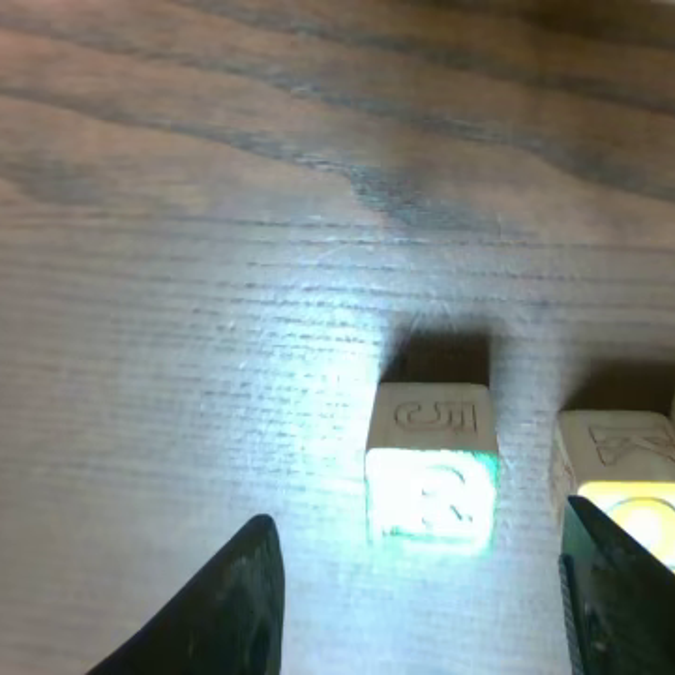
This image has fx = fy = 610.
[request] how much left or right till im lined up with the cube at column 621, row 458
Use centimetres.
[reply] Laterally, the cube at column 621, row 458 lies away from the gripper tips by 5.0 cm to the right.
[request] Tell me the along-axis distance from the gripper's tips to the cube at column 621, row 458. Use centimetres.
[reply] In the pointing direction, the distance still to close between the jaws and the cube at column 621, row 458 is 4.5 cm.
